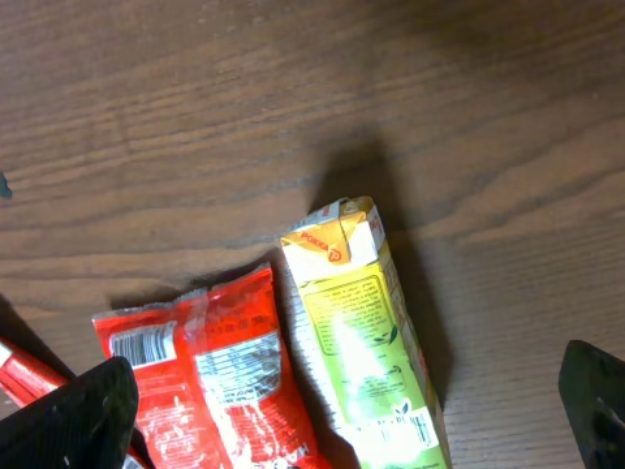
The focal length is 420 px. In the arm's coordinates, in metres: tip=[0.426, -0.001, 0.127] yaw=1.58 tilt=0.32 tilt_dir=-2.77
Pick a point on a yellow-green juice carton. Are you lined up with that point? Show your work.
Yellow-green juice carton: pixel (386, 404)
Spot straight below the gripper: (360, 293)
Error right in the image ≈ 0.012 m
Error up in the image ≈ -0.049 m
Image right, in the arm's axes = (cos(yaw), sin(yaw)) = (cos(1.58), sin(1.58)) = (-0.009, 1.000)
Image up, in the arm's axes = (-sin(yaw), cos(yaw)) = (-1.000, -0.009)
Move = error right × image right + error up × image up = 0.012 × (-0.009, 1.000) + (-0.049) × (-1.000, -0.009) = (0.049, 0.012) m
New position = tip + move = (0.426, -0.001) + (0.049, 0.012) = (0.475, 0.011) m
Distance to move = √(0.049² + 0.012²) = 0.050 m
Lined up (within 0.02 m)? 0.050 ≥ 0.02, so no
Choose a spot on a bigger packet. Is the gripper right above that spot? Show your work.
Bigger packet: pixel (220, 417)
Spot straight below the gripper: (360, 293)
Error right in the image ≈ -0.073 m
Error up in the image ≈ -0.075 m
Image right, in the arm's axes = (cos(yaw), sin(yaw)) = (cos(1.58), sin(1.58)) = (-0.009, 1.000)
Image up, in the arm's axes = (-sin(yaw), cos(yaw)) = (-1.000, -0.009)
Move = error right × image right + error up × image up = -0.073 × (-0.009, 1.000) + (-0.075) × (-1.000, -0.009) = (0.076, -0.072) m
New position = tip + move = (0.426, -0.001) + (0.076, -0.072) = (0.502, -0.073) m
Distance to move = √(0.076² + (-0.072)²) = 0.105 m
Lined up (within 0.02 m)? 0.105 ≥ 0.02, so no
